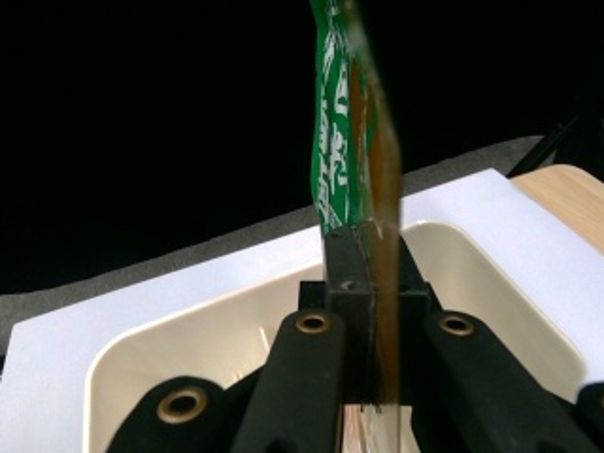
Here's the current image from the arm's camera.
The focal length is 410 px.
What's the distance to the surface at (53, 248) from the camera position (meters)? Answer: 1.027 meters
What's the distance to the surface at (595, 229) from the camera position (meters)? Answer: 0.397 meters
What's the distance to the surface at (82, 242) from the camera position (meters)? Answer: 1.027 meters
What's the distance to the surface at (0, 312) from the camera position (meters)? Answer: 1.318 meters
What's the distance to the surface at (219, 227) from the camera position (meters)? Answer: 1.068 meters
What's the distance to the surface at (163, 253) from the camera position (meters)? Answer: 1.102 meters
